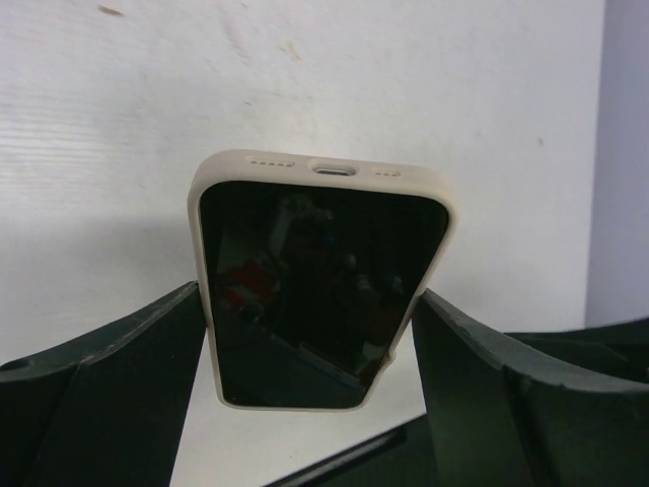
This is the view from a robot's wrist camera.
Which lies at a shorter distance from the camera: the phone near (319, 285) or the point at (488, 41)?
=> The phone near (319, 285)
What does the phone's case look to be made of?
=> It looks like silicone or a soft matte plastic.
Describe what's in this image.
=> A phone in a cream case, with its screen dark, is held between two black gripper fingers above a scuffed white surface.
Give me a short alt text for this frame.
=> Black gripper fingers holding a phone with its charging port end towards the camera.
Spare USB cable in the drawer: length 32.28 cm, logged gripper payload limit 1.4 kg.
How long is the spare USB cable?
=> The spare USB cable is 32.28 cm long.
